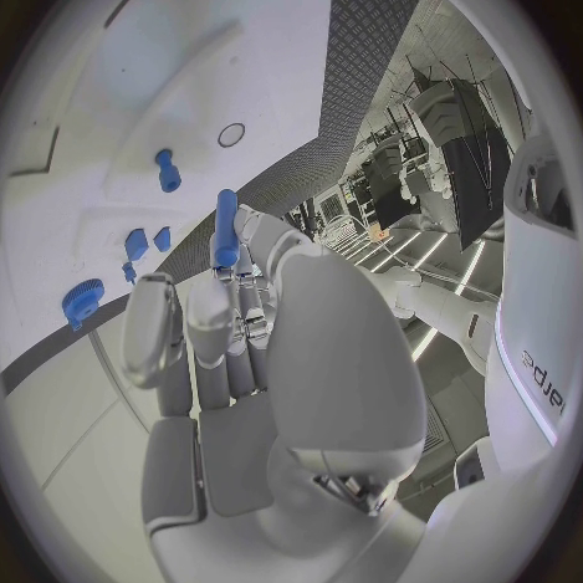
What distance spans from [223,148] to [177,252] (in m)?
0.22

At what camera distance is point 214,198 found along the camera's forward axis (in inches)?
6.87

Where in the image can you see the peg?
(226, 230)

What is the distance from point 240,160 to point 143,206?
0.10 m

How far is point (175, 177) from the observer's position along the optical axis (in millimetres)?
77

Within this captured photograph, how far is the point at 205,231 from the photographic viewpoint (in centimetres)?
26.8

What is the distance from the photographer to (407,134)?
133.9 cm

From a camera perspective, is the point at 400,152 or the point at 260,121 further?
the point at 400,152

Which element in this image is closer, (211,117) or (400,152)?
(211,117)

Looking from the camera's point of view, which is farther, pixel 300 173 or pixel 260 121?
pixel 300 173

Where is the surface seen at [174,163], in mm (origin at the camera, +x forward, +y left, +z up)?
(87, 82, 73)

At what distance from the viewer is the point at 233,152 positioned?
4.75 inches

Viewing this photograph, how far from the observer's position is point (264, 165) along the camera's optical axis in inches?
6.90

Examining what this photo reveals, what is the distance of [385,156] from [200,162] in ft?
6.35

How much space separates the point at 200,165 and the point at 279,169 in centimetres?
14.0

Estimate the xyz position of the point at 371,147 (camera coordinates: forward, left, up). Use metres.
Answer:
(1.685, -1.022, 1.461)

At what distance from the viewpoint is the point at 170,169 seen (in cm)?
7.5

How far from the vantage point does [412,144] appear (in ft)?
4.37
